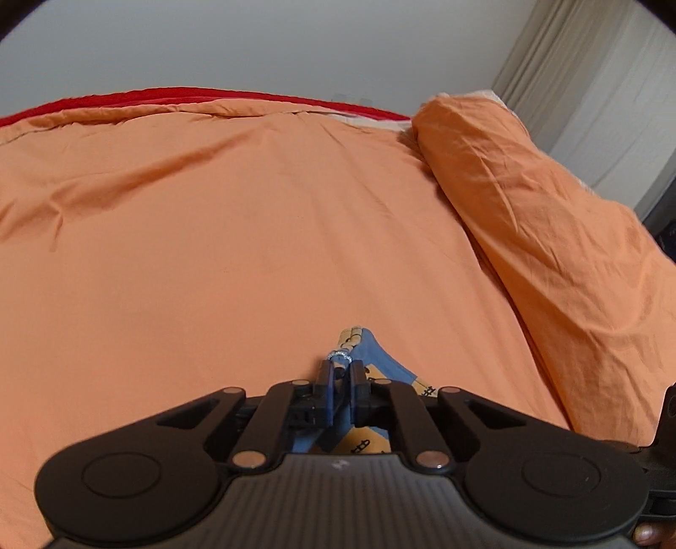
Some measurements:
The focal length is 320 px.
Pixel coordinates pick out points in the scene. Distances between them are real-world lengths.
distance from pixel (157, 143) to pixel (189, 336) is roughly 25.7 centimetres
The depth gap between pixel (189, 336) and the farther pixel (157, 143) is 10.3 centimetres.
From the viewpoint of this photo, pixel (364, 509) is 4.7 centimetres away.
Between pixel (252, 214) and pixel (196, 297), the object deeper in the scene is pixel (252, 214).
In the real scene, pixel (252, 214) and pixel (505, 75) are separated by 192.6 centimetres, point to point.
